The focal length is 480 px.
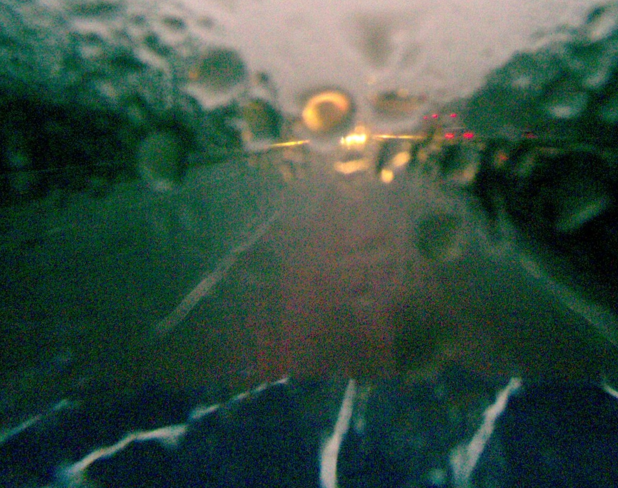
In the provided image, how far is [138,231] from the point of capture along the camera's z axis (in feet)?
31.1

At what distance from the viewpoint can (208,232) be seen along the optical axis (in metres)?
8.96

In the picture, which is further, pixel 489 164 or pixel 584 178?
pixel 489 164

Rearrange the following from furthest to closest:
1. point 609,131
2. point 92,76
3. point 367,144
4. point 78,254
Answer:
point 609,131 > point 92,76 > point 78,254 > point 367,144

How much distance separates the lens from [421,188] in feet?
45.2

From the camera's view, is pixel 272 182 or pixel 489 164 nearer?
pixel 489 164

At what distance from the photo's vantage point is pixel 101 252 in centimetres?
784

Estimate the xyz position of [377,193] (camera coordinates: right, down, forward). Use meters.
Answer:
(1.61, -1.20, 11.12)

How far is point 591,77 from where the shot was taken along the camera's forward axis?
70888mm

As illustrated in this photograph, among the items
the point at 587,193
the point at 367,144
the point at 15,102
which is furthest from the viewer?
the point at 15,102

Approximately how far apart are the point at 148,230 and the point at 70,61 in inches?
2377

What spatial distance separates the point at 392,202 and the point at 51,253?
678 centimetres

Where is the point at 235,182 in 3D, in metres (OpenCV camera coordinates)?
(-2.73, -2.39, 18.36)

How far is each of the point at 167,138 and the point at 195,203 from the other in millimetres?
50907

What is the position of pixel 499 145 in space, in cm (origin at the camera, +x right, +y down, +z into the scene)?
(510, -260, 1223)

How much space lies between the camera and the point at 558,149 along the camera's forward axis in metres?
8.53

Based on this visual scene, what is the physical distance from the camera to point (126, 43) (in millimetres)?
55519

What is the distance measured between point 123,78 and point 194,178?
42.8 metres

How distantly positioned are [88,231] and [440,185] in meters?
9.61

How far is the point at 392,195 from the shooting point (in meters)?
12.3

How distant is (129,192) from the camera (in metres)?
16.7

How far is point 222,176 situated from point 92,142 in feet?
148

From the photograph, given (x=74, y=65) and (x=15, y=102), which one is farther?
(x=74, y=65)
